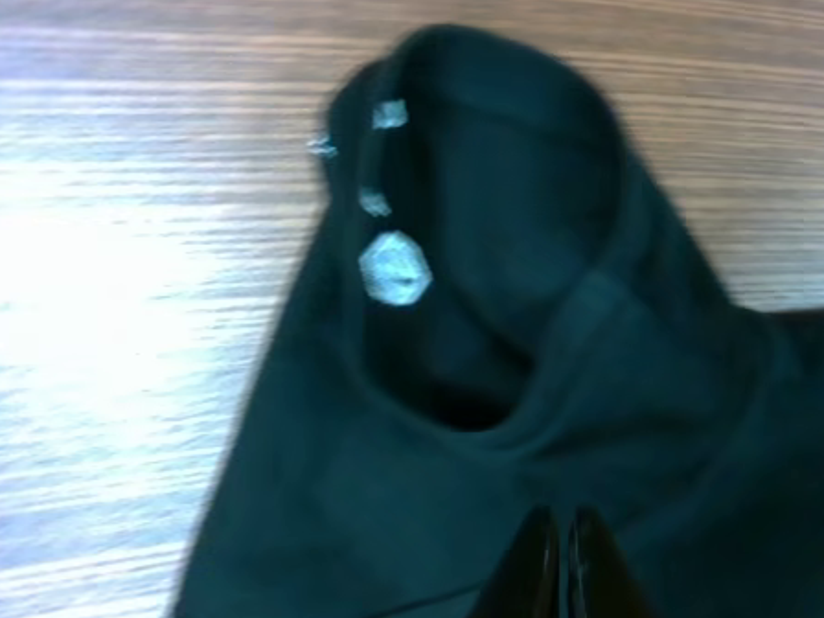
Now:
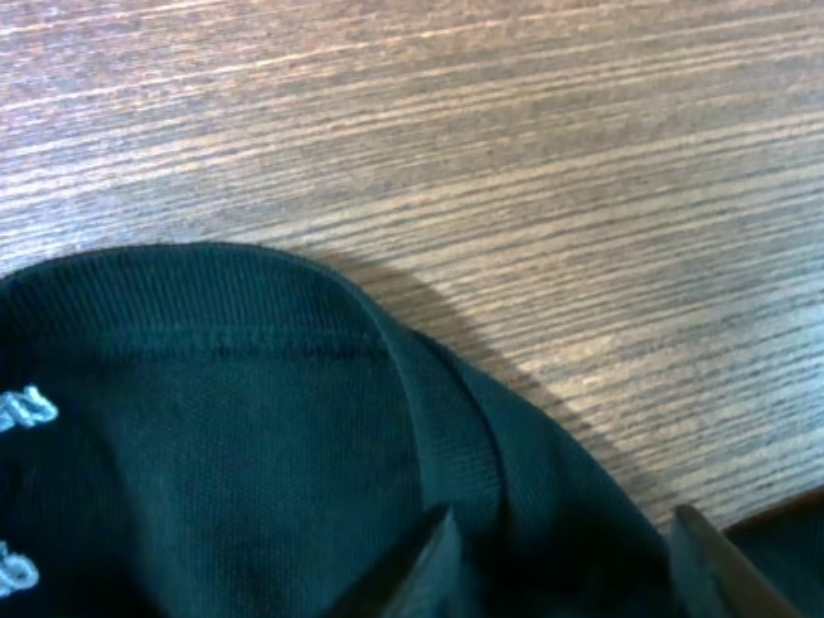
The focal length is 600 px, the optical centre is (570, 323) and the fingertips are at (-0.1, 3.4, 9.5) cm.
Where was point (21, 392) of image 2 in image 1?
[396, 101]
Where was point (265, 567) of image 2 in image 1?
[498, 253]
